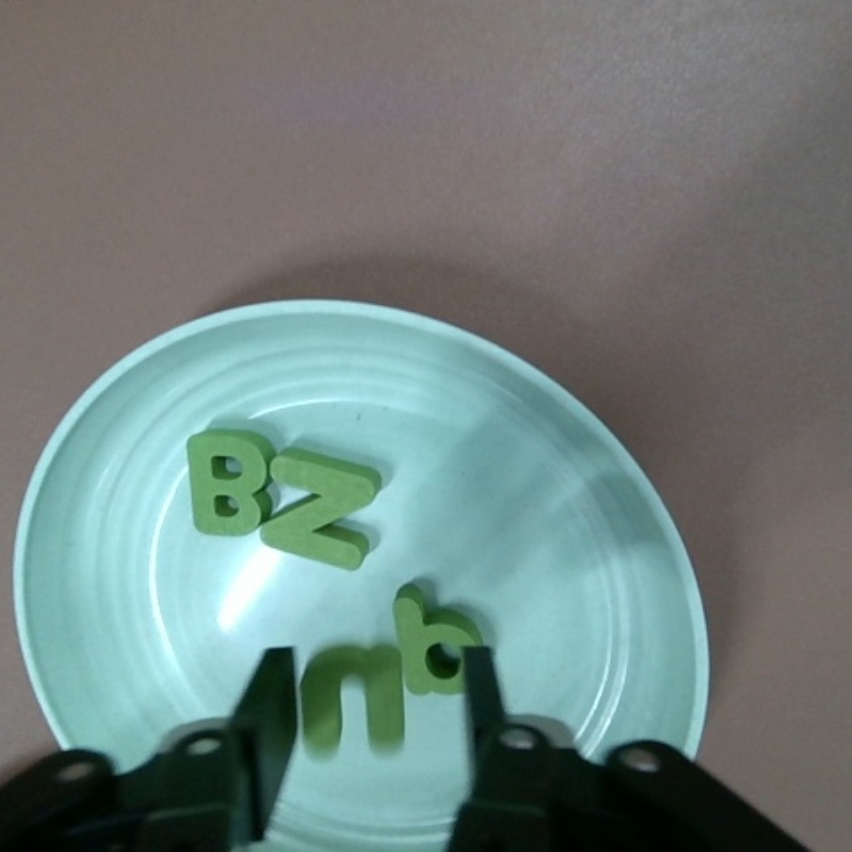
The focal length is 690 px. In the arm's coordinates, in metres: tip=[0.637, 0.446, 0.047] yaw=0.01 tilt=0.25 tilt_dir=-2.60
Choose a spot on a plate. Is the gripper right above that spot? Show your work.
Plate: at (512, 524)
Spot straight below the gripper: (411, 603)
Offset right in the image ≈ 0.028 m
Offset up in the image ≈ 0.024 m
Image right, in the arm's axes = (cos(yaw), sin(yaw)) = (cos(0.01), sin(0.01)) = (1.000, 0.010)
Image up, in the arm's axes = (-sin(yaw), cos(yaw)) = (-0.010, 1.000)
Move = offset right × image right + offset up × image up = 0.028 × (1.000, 0.010) + 0.024 × (-0.010, 1.000) = (0.028, 0.024) m
Goal = tip + move = (0.637, 0.446) + (0.028, 0.024) = (0.665, 0.470) m
Length of the move = √(0.028² + 0.024²) = 0.037 m
Lined up (within 0.02 m)? 0.037 ≥ 0.02, so no
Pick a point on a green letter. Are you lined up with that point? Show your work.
Green letter: at (432, 638)
Spot straight below the gripper: (411, 603)
Offset right in the image ≈ 0.006 m
Offset up in the image ≈ -0.010 m
Image right, in the arm's axes = (cos(yaw), sin(yaw)) = (cos(0.01), sin(0.01)) = (1.000, 0.010)
Image up, in the arm's axes = (-sin(yaw), cos(yaw)) = (-0.010, 1.000)
Move = offset right × image right + offset up × image up = 0.006 × (1.000, 0.010) + (-0.010) × (-0.010, 1.000) = (0.006, -0.010) m
Goal = tip + move = (0.637, 0.446) + (0.006, -0.010) = (0.643, 0.436) m
Length of the move = √(0.006² + (-0.010)²) = 0.012 m
Lined up (within 0.02 m)? 0.012 < 0.02, so yes
